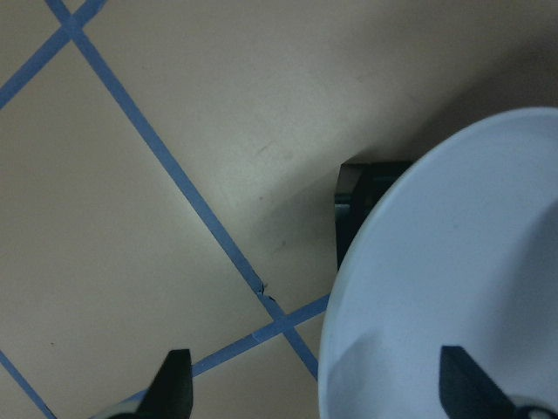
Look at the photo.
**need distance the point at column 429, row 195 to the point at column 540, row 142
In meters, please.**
approx. 0.053 m

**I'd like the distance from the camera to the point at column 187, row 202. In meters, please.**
approx. 0.263 m

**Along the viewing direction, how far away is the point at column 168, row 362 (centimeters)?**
approx. 13.4 cm

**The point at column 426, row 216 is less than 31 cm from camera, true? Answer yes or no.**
yes

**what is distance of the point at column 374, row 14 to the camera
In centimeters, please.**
approx. 21.3 cm

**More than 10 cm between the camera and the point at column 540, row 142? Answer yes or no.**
yes

